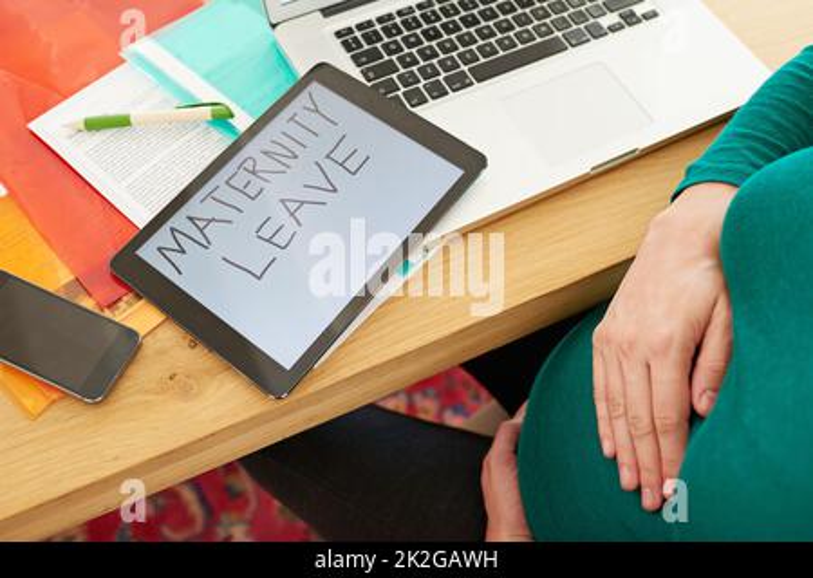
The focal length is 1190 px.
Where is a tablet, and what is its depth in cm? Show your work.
Position in the image: (297, 224)
Opposite edges: (177, 322), (423, 120)
Apparent size = √((423 - 177)² + (322 - 120)²) = 318 px
True size ≈ 22.5 cm
Distance from the camera = focal length × true size / apparent size = 1190 × 22.5 / 318 = 84.2 cm
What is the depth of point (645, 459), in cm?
81.6
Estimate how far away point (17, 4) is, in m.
0.944
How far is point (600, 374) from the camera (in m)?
0.843
